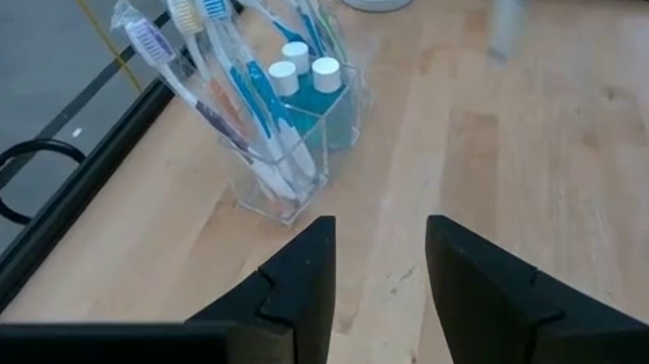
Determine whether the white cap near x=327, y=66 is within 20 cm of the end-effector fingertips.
nope

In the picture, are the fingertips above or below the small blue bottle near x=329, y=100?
below

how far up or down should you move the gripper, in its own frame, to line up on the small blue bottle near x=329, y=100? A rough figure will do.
3 cm down

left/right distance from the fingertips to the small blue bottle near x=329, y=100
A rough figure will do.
2 cm left

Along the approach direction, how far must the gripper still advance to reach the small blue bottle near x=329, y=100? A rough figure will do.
26 cm

